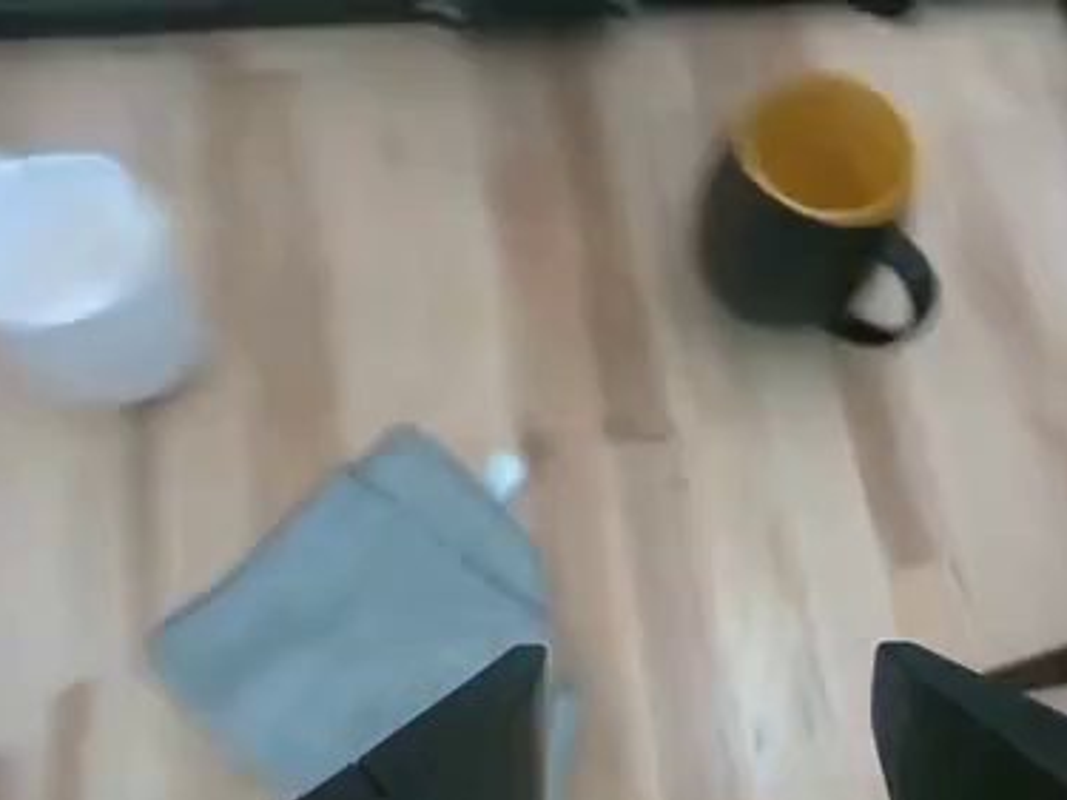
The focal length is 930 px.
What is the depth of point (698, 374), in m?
0.50
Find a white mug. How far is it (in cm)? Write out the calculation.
Location: (55, 269)
Endpoints: (63, 399), (69, 154)
Span in pixels = sqrt((69 - 63)^2 + (399 - 154)^2) = 245 px
Real span ≈ 10.9 cm
Depth = focal length * real span / span in pixels = 930 * 10.9 / 245 = 41.4 cm
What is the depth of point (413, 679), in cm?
41.2
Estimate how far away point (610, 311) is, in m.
0.51
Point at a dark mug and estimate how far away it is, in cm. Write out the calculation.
Location: (806, 200)
Endpoints: (787, 84), (828, 329)
Span in pixels = sqrt((828 - 787)^2 + (329 - 84)^2) = 248 px
Real span ≈ 12.1 cm
Depth = focal length * real span / span in pixels = 930 * 12.1 / 248 = 45.4 cm
